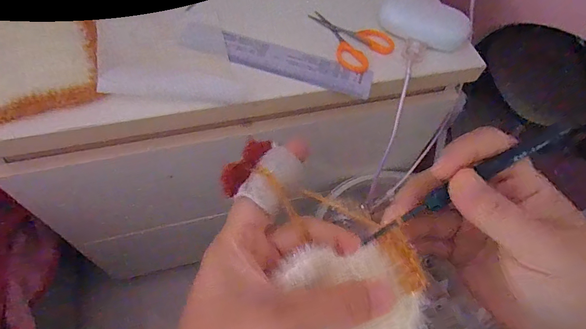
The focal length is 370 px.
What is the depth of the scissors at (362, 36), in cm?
39.8
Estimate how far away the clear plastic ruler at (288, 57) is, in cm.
37.5
